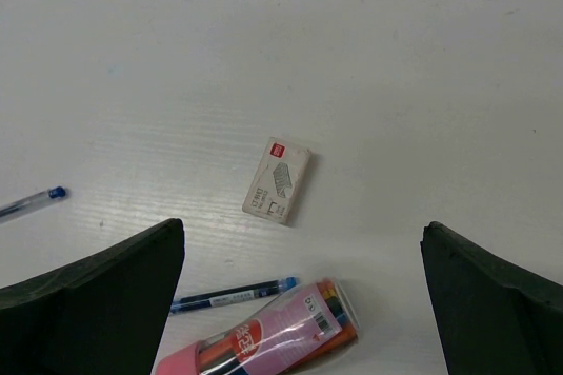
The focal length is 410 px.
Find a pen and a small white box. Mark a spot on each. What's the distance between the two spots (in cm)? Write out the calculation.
Pen: pixel (42, 198), depth ≈ 30.2 cm
Small white box: pixel (281, 170), depth ≈ 27.7 cm
Offset in the image plane ≈ 18.1 cm
Depth offset = 30.2 - 27.7 = 2.5 cm
Distance = √(offset in the image plane² + depth offset²) = √(18.1² + 2.5²) = 18.3 cm
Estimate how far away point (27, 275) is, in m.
0.294
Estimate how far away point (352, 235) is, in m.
0.281
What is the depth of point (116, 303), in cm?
10.1
